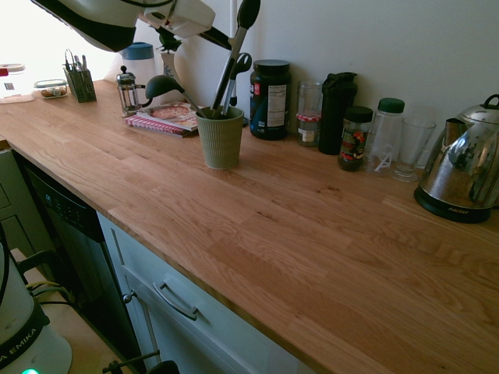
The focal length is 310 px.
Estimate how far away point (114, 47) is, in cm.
53.4
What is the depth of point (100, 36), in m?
0.50
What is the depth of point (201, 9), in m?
0.58
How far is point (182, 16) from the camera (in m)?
0.58
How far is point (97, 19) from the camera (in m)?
0.49
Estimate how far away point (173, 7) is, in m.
0.58
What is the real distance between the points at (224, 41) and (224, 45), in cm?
0.9
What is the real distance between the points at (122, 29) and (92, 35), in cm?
5.0
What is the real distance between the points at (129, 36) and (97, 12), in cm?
6.3
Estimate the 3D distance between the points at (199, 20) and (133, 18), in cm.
12.4
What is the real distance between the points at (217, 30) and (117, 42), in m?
0.25
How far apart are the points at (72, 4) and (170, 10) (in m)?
0.18
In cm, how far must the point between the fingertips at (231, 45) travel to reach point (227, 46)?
1.9
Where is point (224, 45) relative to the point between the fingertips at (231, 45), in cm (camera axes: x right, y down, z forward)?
-1.7, 0.8, -1.7
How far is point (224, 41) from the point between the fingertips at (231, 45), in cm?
2.8
